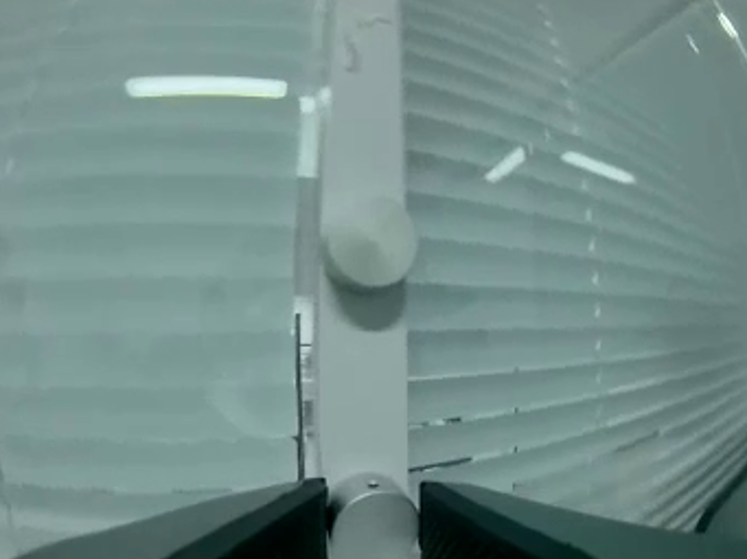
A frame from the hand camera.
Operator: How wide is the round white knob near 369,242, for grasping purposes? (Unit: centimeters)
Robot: 2.9cm
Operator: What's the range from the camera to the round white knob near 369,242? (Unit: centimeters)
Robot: 10.0cm
